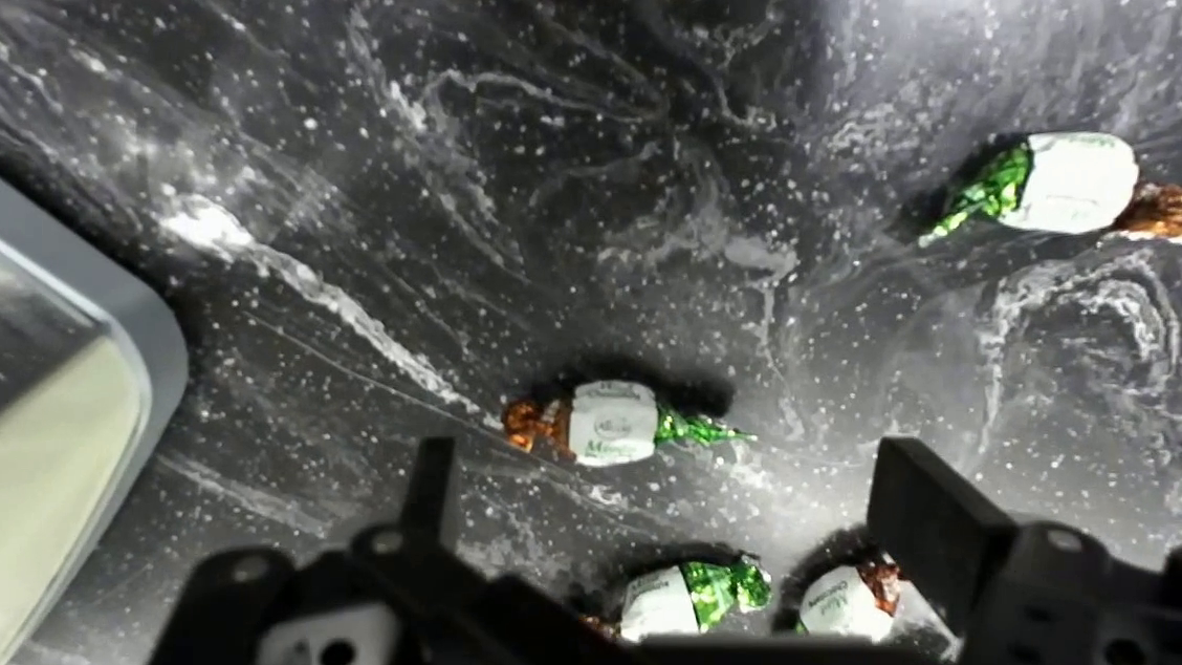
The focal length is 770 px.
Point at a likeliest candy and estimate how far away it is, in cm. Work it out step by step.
Position in the image: (1053, 185)
Edges: (1024, 141), (1031, 230)
Size in the image = √((1031 − 1024)² + (230 − 141)²) = 89 px
Physical size ≈ 1.9 cm
Distance = focal length × physical size / size in the image = 770 × 1.9 / 89 = 16.4 cm
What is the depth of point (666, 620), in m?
0.221
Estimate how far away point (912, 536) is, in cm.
14.5
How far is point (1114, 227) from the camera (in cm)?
17.4
